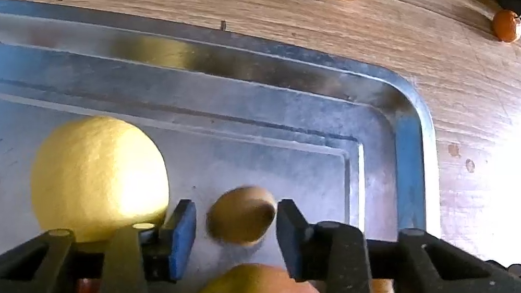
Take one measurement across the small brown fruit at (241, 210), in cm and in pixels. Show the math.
Physical size ~ 2.8 cm
Edges: (236, 245), (245, 186)
Apparent size = sqrt((245 - 236)**2 + (245 - 186)**2) = 60 px
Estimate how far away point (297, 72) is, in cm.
20.7
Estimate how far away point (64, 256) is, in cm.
8.1
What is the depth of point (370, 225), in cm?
19.2
